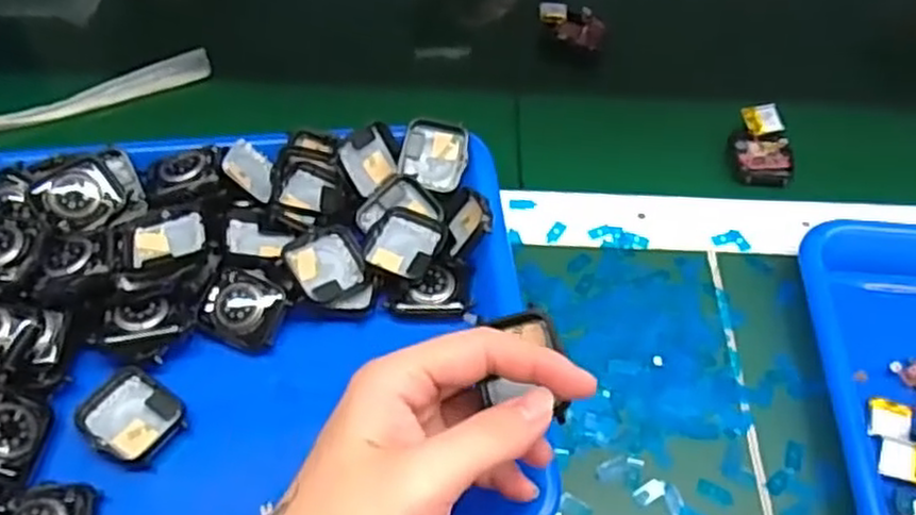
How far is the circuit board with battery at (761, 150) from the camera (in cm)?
49.6
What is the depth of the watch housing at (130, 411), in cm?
35.9
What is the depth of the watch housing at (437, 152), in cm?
45.4
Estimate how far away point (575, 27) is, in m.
0.564
